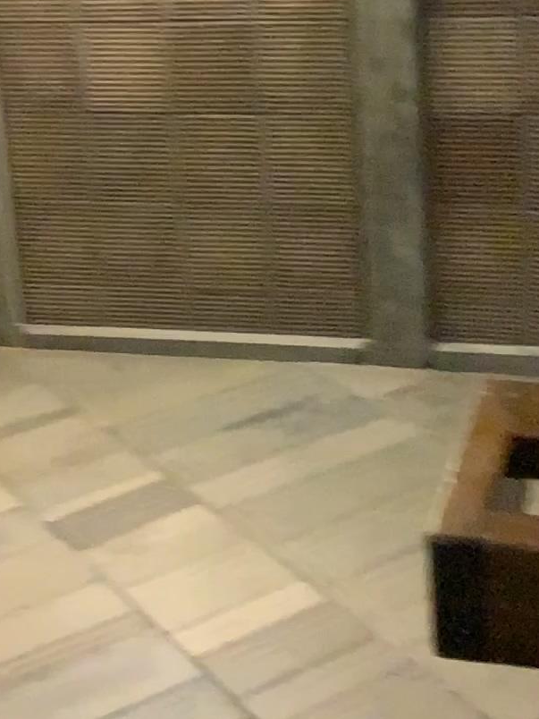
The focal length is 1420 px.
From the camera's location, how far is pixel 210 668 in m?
2.67

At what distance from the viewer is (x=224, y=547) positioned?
10.1 ft

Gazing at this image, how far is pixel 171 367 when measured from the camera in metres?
3.99

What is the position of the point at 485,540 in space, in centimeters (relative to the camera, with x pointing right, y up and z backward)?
(17, -14, -117)

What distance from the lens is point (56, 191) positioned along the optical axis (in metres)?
4.03

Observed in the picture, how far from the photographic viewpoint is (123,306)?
4.09 metres

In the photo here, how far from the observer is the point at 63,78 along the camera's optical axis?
3889 millimetres

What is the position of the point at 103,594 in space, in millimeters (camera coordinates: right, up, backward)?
(-323, -454, -2919)

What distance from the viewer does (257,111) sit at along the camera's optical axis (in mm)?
3747

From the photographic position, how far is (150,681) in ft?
8.67

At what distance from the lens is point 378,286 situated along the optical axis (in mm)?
3841
